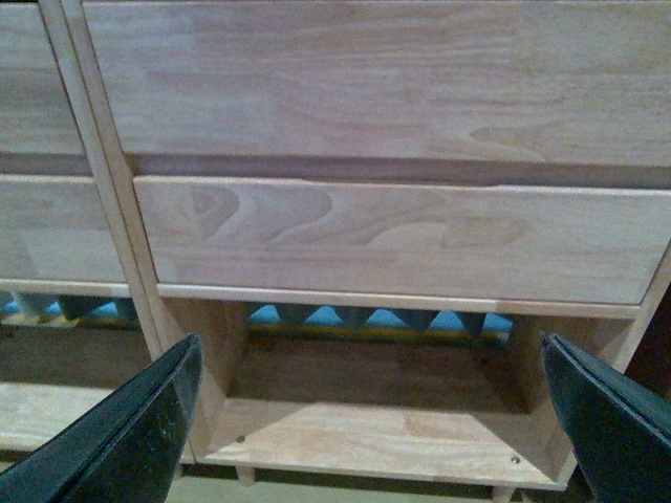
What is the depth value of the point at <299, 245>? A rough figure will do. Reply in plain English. Looks like 441 millimetres.
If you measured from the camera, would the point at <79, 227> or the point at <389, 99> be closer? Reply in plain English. The point at <389, 99> is nearer the lens.
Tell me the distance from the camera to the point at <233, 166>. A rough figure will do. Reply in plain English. Somewhere near 397 millimetres.
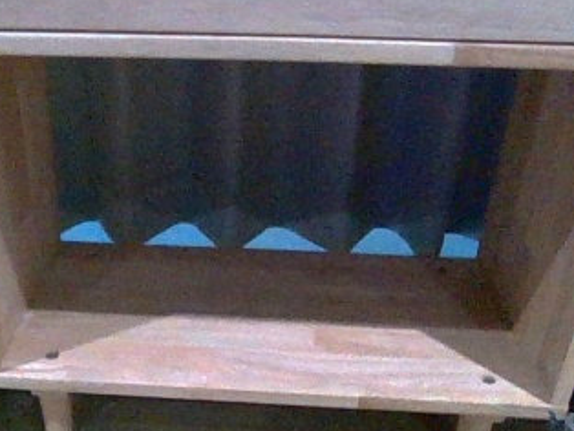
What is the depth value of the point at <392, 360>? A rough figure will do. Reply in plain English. Looks like 782 millimetres.
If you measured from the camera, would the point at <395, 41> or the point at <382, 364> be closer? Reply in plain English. The point at <395, 41> is nearer the lens.
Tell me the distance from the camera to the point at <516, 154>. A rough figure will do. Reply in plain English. Somewhere near 834 millimetres.
